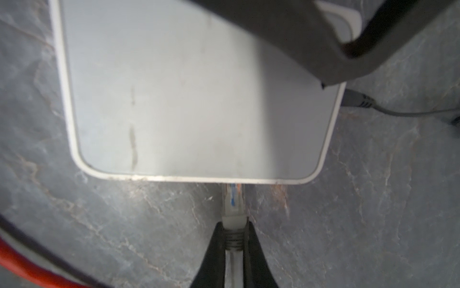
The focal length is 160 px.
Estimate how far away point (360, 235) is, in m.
0.13
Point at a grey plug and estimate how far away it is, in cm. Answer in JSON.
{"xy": [232, 199], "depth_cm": 8.2}
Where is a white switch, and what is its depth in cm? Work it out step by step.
Location: (186, 99)
Edge pixels: (60, 86), (342, 96)
Span in the image = √((342 − 60)² + (96 − 86)²) = 282 px
Physical span ≈ 10.2 cm
Distance from the camera = focal length × physical span ÷ span in the image = 160 × 10.2 ÷ 282 = 5.8 cm
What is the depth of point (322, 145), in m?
0.07
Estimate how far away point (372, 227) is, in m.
0.13
